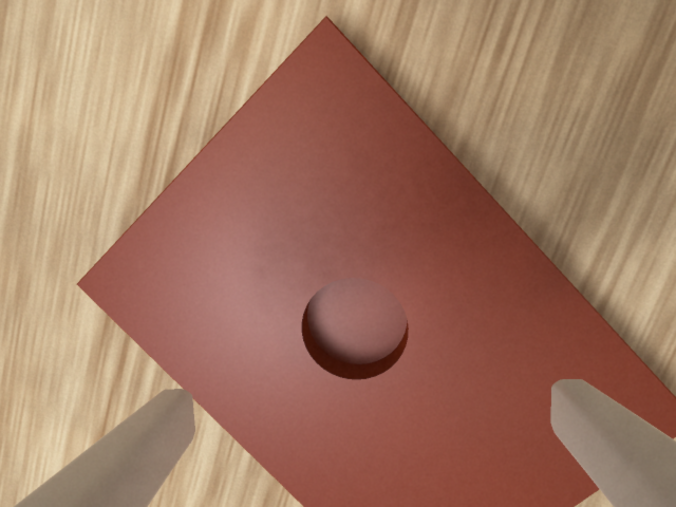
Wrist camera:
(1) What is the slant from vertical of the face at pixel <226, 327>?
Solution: 90 degrees
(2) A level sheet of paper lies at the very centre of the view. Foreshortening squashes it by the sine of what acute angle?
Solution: 77 degrees
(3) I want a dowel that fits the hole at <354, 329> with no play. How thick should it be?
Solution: 0.03 m
